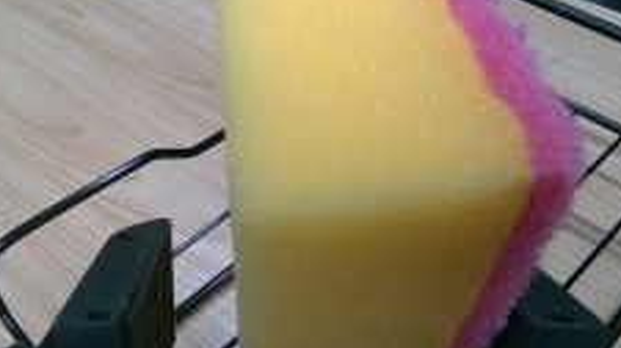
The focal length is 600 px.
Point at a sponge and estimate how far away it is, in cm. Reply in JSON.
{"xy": [407, 158], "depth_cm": 4.8}
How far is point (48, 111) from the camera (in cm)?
27.9
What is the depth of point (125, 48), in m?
0.308
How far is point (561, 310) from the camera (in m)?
0.077
